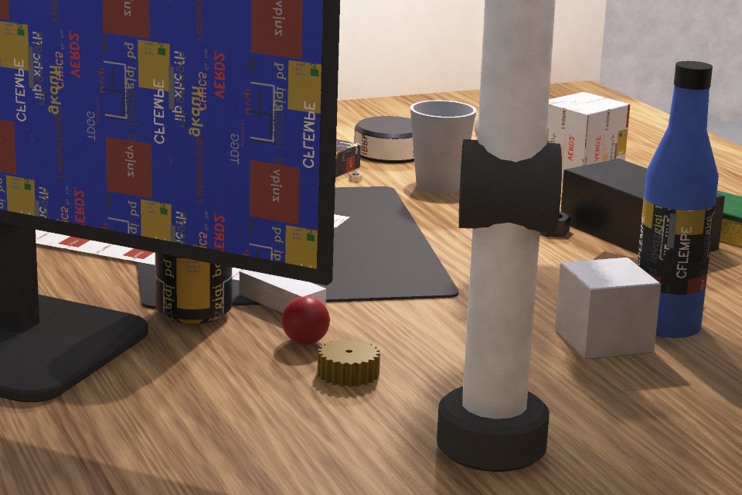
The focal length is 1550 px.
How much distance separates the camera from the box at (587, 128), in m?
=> 1.7 meters
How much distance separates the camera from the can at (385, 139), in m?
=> 1.8 meters
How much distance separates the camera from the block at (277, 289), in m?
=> 1.3 meters
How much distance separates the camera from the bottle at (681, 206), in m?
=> 1.3 meters
